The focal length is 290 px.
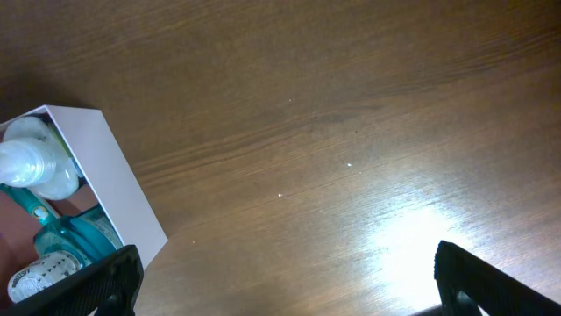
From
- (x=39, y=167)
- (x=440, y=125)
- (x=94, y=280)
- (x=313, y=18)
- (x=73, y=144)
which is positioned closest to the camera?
(x=94, y=280)

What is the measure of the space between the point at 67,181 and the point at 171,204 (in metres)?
0.131

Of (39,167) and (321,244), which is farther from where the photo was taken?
(321,244)

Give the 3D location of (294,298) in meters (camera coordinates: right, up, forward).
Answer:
(0.023, -0.201, 0.402)

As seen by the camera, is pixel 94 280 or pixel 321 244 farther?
pixel 321 244

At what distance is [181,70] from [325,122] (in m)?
0.196

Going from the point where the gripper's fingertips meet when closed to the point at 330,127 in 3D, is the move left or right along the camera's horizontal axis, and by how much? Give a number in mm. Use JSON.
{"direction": "right", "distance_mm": 69}

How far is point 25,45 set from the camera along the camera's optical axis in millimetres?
344

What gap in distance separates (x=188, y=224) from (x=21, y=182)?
18.5 cm

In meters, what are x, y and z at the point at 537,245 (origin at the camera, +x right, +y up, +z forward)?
(0.381, -0.129, 0.413)

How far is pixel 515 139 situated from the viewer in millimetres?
393

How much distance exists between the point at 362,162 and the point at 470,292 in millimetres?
315

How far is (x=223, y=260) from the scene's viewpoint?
15.33 inches

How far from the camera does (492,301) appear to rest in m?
0.069

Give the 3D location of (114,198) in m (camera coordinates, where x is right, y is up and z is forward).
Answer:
(-0.174, -0.044, 0.301)

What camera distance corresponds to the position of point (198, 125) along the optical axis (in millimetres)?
366

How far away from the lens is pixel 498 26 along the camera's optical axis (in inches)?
14.71

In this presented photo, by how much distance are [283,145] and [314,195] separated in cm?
8.0

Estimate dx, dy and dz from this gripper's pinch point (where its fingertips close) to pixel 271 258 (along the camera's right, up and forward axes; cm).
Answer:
(-0.9, -10.5, 29.8)

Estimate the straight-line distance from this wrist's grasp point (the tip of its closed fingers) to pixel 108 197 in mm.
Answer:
265

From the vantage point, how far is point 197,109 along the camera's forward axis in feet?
1.193

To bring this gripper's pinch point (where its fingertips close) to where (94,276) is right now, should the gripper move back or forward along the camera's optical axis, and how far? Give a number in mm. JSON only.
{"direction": "back", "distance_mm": 22}

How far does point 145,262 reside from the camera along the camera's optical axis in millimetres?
305

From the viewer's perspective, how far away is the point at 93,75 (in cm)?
35.2

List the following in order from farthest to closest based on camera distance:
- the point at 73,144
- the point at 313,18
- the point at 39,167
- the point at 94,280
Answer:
the point at 313,18 → the point at 73,144 → the point at 39,167 → the point at 94,280

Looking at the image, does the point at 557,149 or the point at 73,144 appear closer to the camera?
the point at 73,144

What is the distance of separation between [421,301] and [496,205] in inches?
6.90
